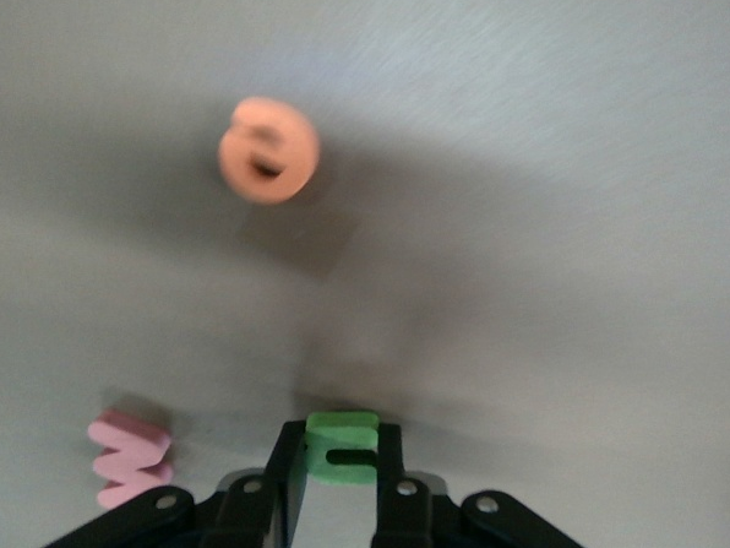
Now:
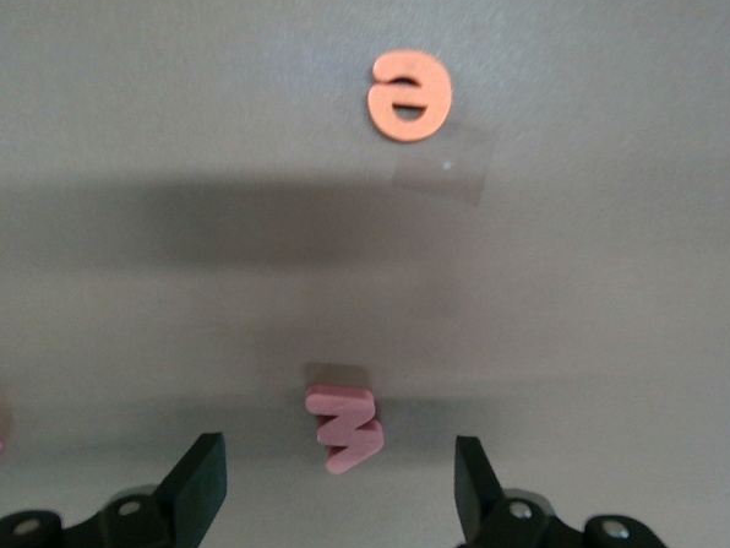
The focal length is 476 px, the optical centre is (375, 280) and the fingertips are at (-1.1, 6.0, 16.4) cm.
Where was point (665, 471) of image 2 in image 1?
out of view
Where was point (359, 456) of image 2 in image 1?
[135, 497]
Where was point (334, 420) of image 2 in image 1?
[115, 454]
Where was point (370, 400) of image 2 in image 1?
[163, 444]
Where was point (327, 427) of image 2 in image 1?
[106, 459]
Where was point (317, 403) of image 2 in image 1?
[101, 432]
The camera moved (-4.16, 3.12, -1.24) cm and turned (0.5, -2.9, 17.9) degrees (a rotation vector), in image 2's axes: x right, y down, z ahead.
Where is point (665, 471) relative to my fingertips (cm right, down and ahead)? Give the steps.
In image 1: out of view, so can't triangulate
Depth by eye ~ 19.4 cm
Right of the camera ~ 12.0 cm
Down from the camera ~ 7.9 cm
From the fingertips = (right, down, depth) - fingertips = (12.0, 7.9, 19.4) - (-1.1, 6.0, 16.4) = (13.1, 1.9, 3.0) cm
Between the fingers? no
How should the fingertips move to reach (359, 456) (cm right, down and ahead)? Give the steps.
In image 1: (135, 497)
Lens distortion: small
Without the rotation = (135, 497) rotated by (-0.5, 2.9, -17.9) degrees = (240, 556)
Shift in x = 240 - 359 = -119 px
Pixels from centre = 240 - 375 = -135 px
Depth = (focal length * move right - pixels from centre * move ahead) / shift = (476 * (-4.16) - (-135) * (-1.24)) / (-119) = (-1980.16 - 167.4) / (-119) = -2147.56 / (-119) = 18.0 cm
Right of the camera = (x - centre x) * depth / focal length = (359 - 375) * 18.0 / 476 = -0.6 cm
Down from the camera = (y - centre y) * depth / focal length = (456 - 280) * 18.0 / 476 = 6.7 cm
From the fingertips = (right, down, depth) - fingertips = (-0.6, 6.7, 18.0) - (-1.1, 6.0, 16.4) = (0.5, 0.7, 1.6) cm
Between the fingers? no
